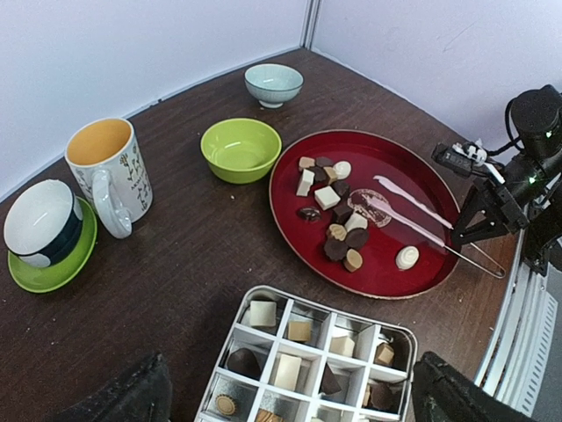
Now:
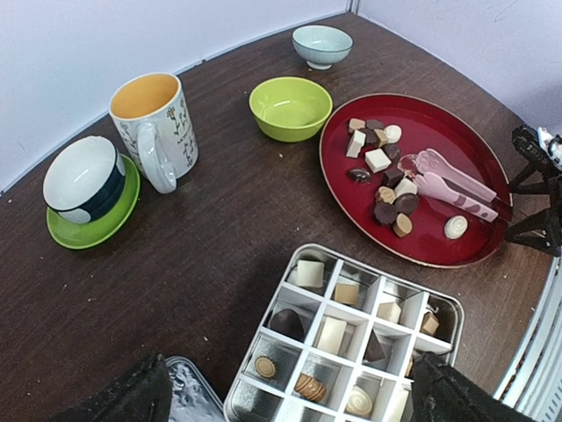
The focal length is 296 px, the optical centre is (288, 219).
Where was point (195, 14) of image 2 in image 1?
[151, 54]
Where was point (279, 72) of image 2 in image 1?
[232, 112]
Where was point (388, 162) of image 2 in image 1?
[337, 199]
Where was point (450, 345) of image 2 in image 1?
[405, 374]
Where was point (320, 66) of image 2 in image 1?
[272, 104]
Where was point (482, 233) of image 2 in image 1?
[434, 261]
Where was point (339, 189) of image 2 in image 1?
[289, 228]
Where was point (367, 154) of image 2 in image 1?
[316, 192]
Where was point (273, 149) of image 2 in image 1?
[225, 190]
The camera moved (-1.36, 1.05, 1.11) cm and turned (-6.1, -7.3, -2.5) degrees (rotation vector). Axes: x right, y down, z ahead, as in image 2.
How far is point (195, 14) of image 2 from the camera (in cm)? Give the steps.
In image 1: (151, 54)
Lens distortion: too large to triangulate
Depth ≈ 44.5 cm
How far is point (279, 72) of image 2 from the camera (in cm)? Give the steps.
In image 1: (232, 112)
Lens distortion: too large to triangulate
Depth ≈ 49.8 cm
